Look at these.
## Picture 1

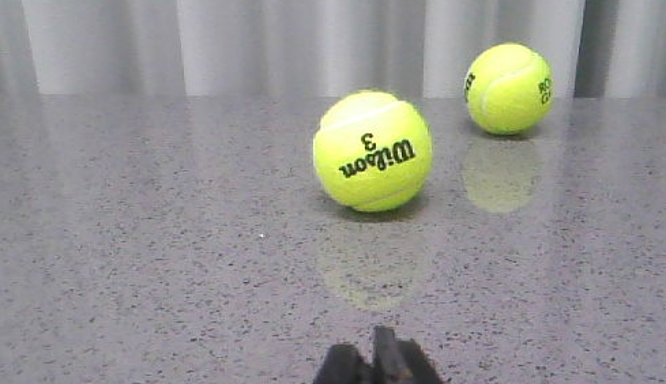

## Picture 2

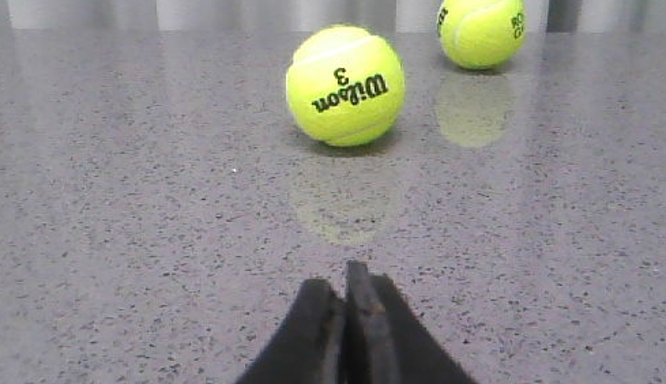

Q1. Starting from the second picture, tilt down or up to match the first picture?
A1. up

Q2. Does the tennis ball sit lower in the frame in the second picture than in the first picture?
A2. no

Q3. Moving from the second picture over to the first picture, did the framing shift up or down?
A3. up

